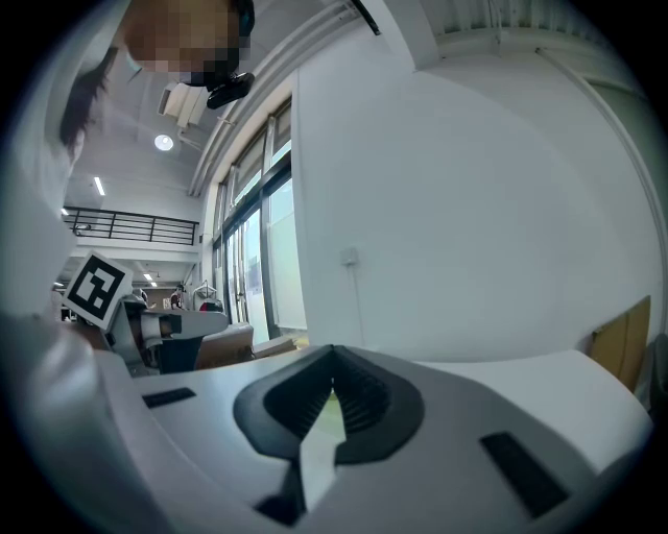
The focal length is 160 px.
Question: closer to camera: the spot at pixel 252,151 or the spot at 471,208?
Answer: The spot at 471,208

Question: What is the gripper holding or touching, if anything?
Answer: There is a thin, pale, pointed piece between the gripper's jaws, but it is not clear whether it is being held.

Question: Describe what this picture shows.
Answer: A fisheye view from a gripper shows its dark jaws in front of a plain white wall, with tall windows, a railed upper level and a person with a blurred face on the left.

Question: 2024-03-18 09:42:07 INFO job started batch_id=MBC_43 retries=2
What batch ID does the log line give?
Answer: MBC_43

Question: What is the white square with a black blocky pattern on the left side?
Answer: A printed fiducial marker

